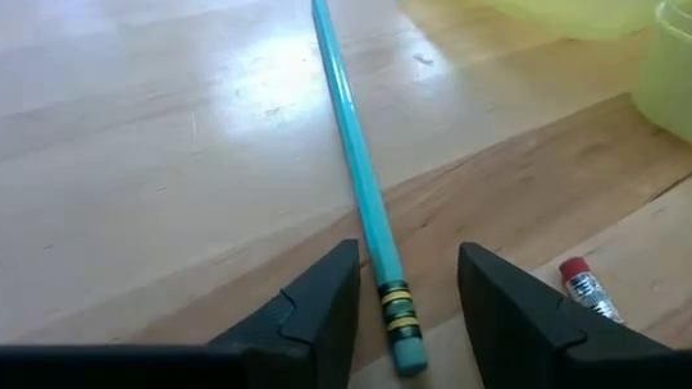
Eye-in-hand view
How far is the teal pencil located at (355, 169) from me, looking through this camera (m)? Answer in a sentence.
The depth is 0.13 meters.

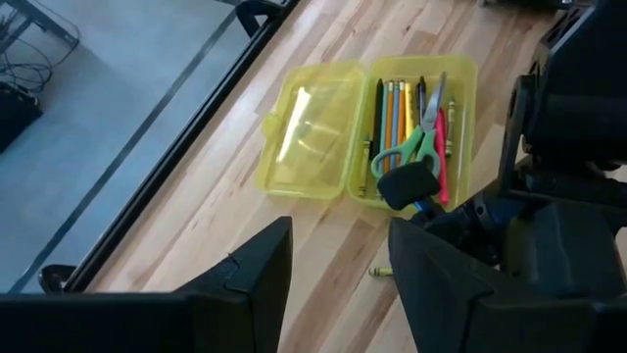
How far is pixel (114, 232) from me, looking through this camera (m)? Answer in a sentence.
The depth is 0.51 meters.

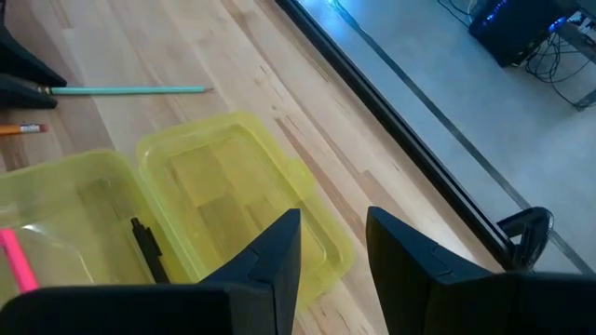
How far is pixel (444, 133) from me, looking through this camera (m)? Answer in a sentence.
The depth is 1.73 meters.

